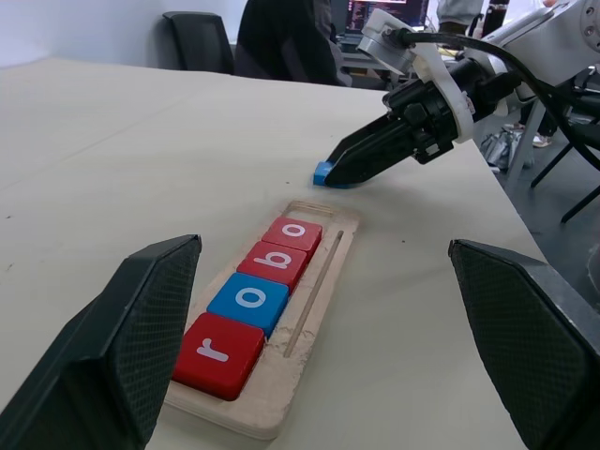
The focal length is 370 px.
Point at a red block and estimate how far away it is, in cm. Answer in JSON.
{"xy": [269, 262], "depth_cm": 18.7}
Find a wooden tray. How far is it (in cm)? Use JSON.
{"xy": [257, 414], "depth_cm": 11.8}
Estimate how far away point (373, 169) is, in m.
0.28
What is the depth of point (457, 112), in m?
0.24
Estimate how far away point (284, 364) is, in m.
0.14
